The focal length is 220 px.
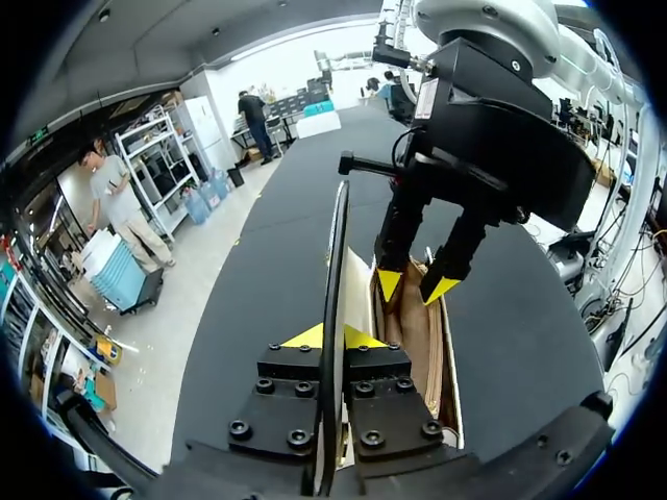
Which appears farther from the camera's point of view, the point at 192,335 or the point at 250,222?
the point at 192,335

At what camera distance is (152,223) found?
2562 millimetres

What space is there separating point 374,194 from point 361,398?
565 mm

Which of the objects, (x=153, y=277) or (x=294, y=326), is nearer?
(x=294, y=326)

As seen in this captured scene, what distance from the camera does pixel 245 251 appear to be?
53.7 centimetres

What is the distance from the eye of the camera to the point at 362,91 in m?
4.163

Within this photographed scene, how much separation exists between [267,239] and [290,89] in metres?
5.317

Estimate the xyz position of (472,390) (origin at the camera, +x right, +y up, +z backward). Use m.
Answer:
(0.173, -0.176, -0.190)

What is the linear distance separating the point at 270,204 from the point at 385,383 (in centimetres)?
70.5

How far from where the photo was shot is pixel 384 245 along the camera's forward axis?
16.2 centimetres

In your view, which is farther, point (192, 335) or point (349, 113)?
point (349, 113)

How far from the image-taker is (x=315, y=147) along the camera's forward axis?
114.6 centimetres

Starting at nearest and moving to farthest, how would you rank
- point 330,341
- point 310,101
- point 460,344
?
point 330,341
point 460,344
point 310,101

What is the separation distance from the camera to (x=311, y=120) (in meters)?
1.457

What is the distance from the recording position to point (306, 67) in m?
3.849

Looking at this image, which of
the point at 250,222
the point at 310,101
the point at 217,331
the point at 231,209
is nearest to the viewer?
the point at 217,331

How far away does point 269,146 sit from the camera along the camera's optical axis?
4.483 m

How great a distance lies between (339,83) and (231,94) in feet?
8.781

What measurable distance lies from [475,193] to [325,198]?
0.552 metres

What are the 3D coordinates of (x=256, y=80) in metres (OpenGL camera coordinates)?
(-1.854, 4.077, -3.978)

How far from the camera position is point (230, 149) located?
14.872 ft

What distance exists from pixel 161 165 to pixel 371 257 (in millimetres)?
4460

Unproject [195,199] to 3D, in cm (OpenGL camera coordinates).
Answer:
(-214.0, 76.1, -289.0)
